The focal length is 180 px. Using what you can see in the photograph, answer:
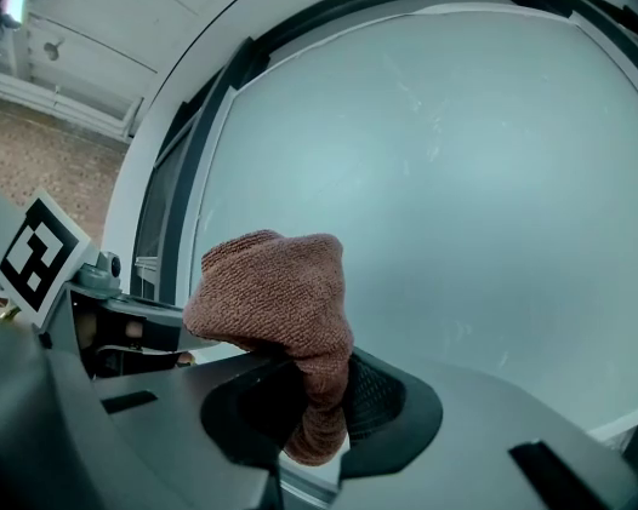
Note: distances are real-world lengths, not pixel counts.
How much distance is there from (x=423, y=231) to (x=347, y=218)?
5.39 inches

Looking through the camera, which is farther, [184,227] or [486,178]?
[184,227]

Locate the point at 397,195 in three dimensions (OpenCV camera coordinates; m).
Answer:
(0.134, -0.102, 0.290)

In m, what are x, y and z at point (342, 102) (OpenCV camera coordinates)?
(0.055, -0.380, 0.373)

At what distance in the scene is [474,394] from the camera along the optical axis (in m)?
0.19

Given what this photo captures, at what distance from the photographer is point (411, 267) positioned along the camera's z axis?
267 mm

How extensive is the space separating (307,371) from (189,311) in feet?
0.21

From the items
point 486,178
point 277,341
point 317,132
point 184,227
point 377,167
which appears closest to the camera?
point 277,341

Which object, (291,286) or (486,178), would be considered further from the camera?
(486,178)

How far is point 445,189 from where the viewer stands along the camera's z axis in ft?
0.82

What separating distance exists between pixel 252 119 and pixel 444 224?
0.71 m

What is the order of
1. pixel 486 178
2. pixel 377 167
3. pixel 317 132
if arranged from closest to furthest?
pixel 486 178
pixel 377 167
pixel 317 132

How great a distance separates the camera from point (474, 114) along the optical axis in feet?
0.72

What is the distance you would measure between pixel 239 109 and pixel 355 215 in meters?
0.78

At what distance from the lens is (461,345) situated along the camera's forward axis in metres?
0.21

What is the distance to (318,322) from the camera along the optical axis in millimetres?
74

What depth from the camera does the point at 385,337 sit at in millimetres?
274

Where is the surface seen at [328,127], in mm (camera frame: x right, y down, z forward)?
(19, -305, 385)

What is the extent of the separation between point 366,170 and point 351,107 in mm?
193

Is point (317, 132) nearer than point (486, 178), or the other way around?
point (486, 178)

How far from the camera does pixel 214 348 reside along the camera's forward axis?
509 millimetres

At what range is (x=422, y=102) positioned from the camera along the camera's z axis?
27.4cm

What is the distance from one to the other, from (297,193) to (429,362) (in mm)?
417
